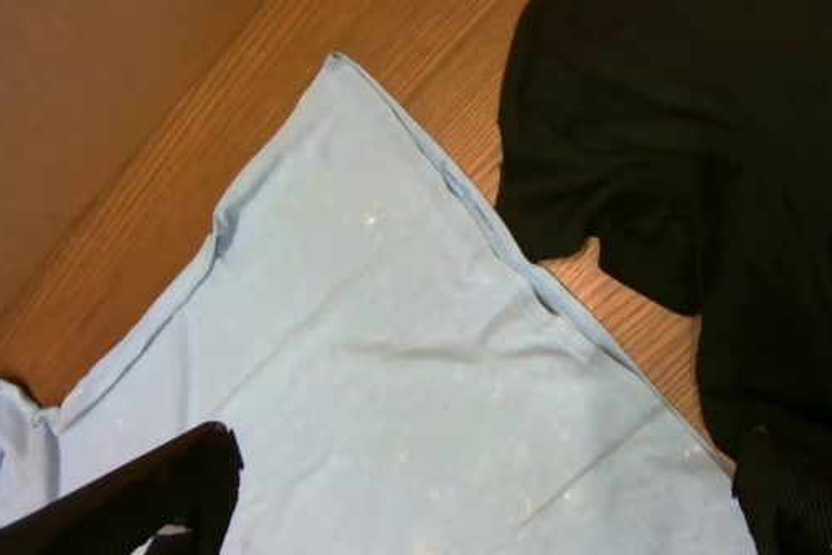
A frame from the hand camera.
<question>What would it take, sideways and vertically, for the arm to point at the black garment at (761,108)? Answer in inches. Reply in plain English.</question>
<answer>7.1 inches to the right and 0.5 inches up, then it's aligned.</answer>
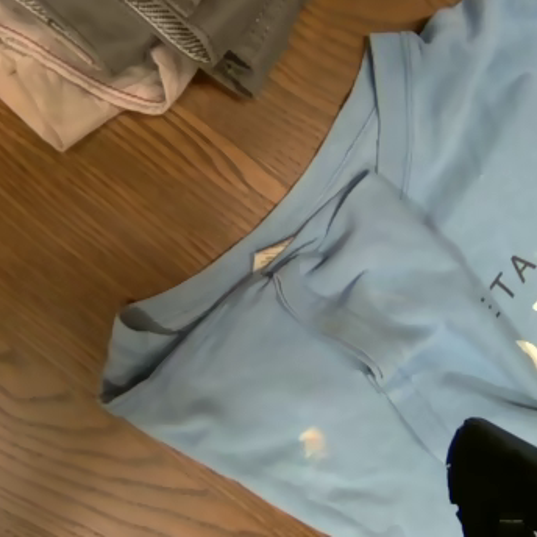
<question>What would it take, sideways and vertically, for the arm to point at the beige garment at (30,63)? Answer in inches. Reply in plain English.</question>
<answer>3.5 inches to the left and 1.9 inches up, then it's aligned.</answer>
